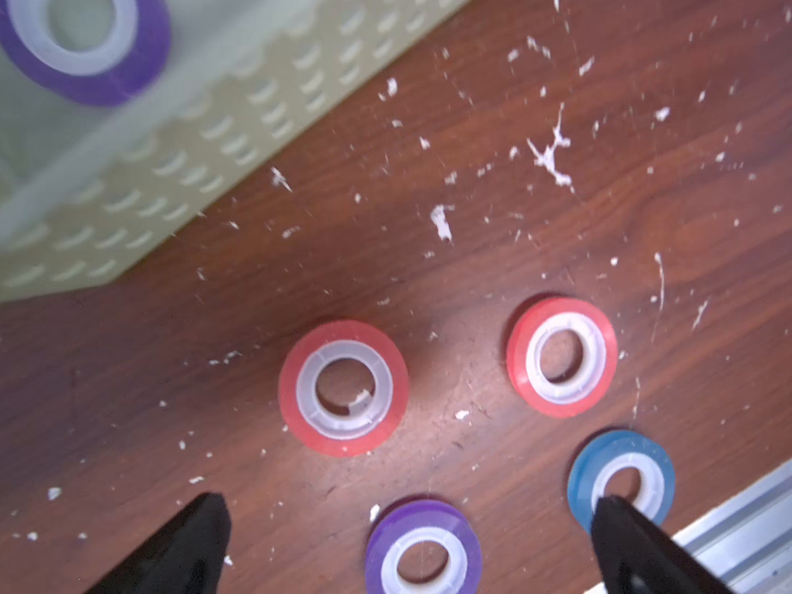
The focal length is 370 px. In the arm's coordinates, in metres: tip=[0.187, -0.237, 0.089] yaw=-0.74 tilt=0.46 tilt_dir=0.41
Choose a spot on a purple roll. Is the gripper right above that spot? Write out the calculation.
Purple roll: at (101, 75)
Where the gripper would land: (382, 406)
Gap right in the picture ~ -0.099 m
Gap up in the picture ~ 0.121 m
Picture right, in the arm's axes = (cos(yaw), sin(yaw)) = (cos(-0.74), sin(-0.74)) = (0.738, -0.674)
Picture up, in the arm's axes = (-sin(yaw), cos(yaw)) = (0.674, 0.738)
Move = gap right * picture right + gap up * picture up = -0.099 * (0.738, -0.674) + 0.121 * (0.674, 0.738) = (0.008, 0.156) m
Target = tip + move = (0.187, -0.237) + (0.008, 0.156) = (0.195, -0.081) m
Distance to move = sqrt(0.008**2 + 0.156**2) = 0.156 m
Lined up (within 0.02 m)? 0.156 >= 0.02, so no
